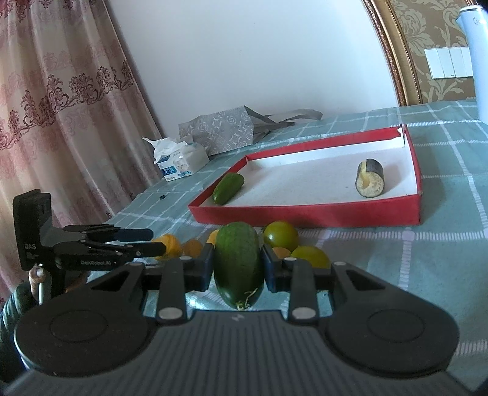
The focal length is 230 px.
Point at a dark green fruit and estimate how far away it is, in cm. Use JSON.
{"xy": [231, 183], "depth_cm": 39.0}
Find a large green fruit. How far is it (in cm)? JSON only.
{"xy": [238, 268], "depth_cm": 11.0}
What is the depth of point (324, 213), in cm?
21.6
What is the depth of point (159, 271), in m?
0.086
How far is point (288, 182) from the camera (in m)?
0.356
